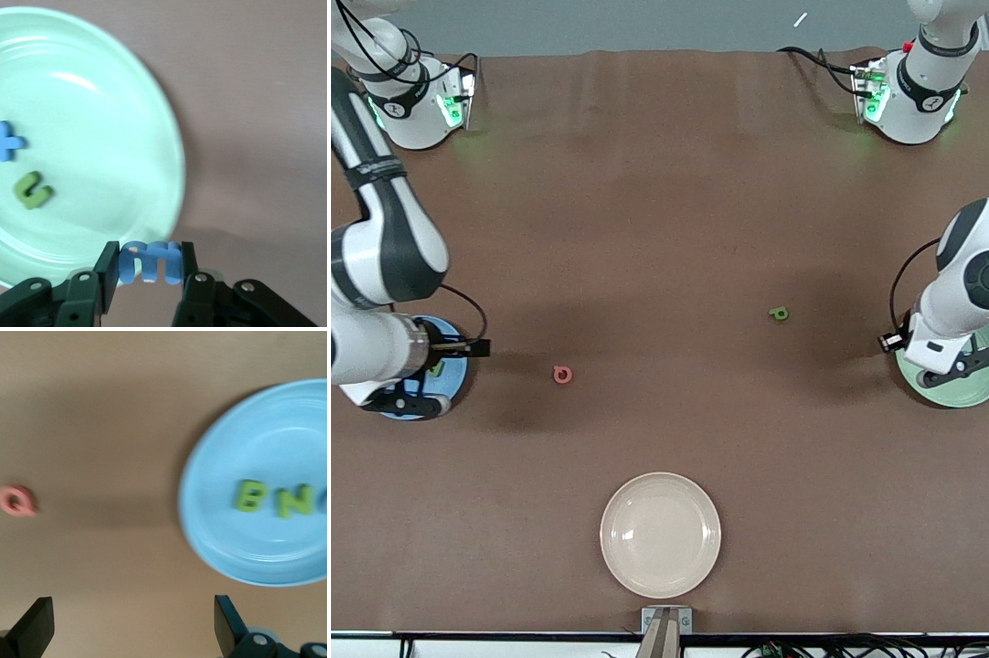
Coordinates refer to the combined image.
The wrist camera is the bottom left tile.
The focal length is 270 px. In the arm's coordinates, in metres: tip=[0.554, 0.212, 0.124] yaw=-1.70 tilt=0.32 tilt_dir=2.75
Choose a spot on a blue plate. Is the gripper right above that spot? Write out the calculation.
Blue plate: at (291, 423)
Going straight down, the gripper lands at: (150, 507)
Offset right in the picture ≈ 0.123 m
Offset up in the picture ≈ 0.086 m
Picture right, in the arm's axes = (cos(yaw), sin(yaw)) = (cos(-1.70), sin(-1.70)) = (-0.129, -0.992)
Picture up, in the arm's axes = (-sin(yaw), cos(yaw)) = (0.992, -0.129)
Move = offset right × picture right + offset up × picture up = 0.123 × (-0.129, -0.992) + 0.086 × (0.992, -0.129) = (0.069, -0.133) m
Goal = tip + move = (0.554, 0.212) + (0.069, -0.133) = (0.623, 0.079) m
Length of the move = √(0.069² + (-0.133)²) = 0.150 m
Lined up (within 0.02 m)? 0.150 ≥ 0.02, so no
